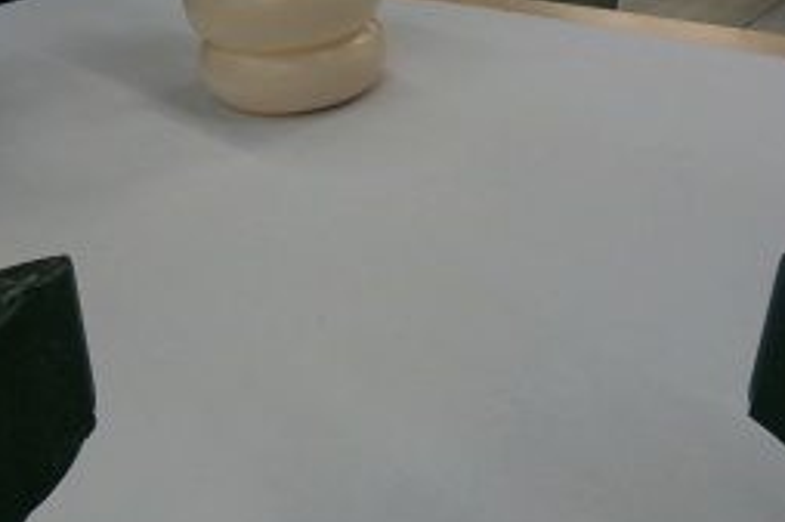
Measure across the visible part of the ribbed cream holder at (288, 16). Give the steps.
Real span ≈ 9.0 cm
Endpoints: (190, 16), (372, 16)
Apparent span = 372 - 190 = 182 px
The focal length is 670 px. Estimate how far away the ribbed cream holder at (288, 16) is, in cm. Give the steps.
Distance = focal length · real span / apparent span = 670 · 9.0 / 182 = 33.1 cm
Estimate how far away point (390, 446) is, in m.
0.176
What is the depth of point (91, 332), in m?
0.223
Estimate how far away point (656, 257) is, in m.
0.229
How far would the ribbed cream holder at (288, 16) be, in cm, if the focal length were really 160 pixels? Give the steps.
Distance = focal length · real span / apparent span = 160 · 9.0 / 182 = 7.9 cm
